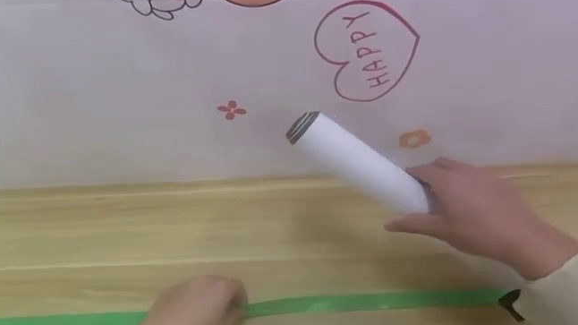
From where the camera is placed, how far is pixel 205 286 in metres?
0.405

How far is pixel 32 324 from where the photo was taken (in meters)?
0.459

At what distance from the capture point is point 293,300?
47.2 centimetres

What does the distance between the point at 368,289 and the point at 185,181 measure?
299mm

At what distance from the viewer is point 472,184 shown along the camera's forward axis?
37.8 centimetres

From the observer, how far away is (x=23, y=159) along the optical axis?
0.601 meters

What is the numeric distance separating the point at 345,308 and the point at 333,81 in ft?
0.963

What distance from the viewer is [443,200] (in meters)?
0.385

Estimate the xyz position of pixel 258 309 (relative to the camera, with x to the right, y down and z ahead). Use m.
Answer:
(-0.035, 0.184, 0.462)

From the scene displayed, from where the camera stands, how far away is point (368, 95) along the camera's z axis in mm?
541

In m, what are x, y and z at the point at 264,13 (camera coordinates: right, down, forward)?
(-0.027, -0.183, 0.498)

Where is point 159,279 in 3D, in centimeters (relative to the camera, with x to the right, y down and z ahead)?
(-17.2, 17.1, 54.0)

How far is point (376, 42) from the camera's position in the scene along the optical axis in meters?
0.484

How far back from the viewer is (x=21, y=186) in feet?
1.960
